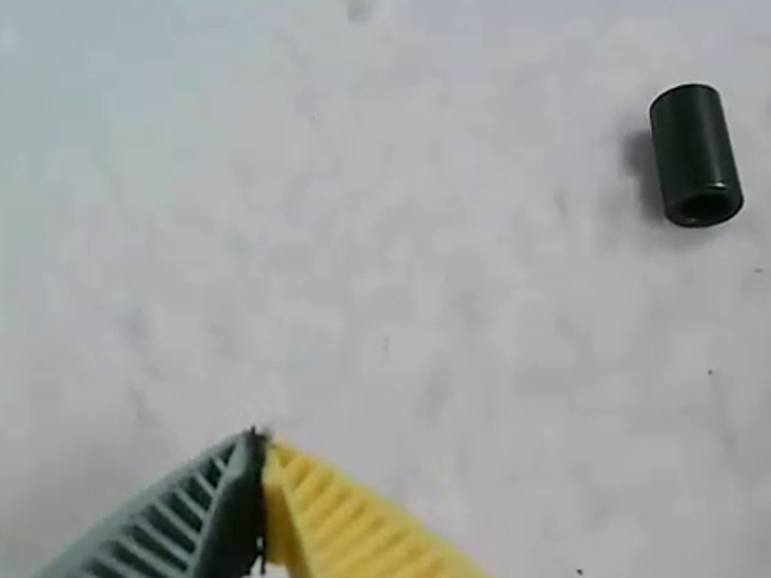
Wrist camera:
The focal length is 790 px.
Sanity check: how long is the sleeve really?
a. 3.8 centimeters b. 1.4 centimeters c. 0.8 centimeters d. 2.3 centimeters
a.
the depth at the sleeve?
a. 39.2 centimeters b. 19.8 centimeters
b.
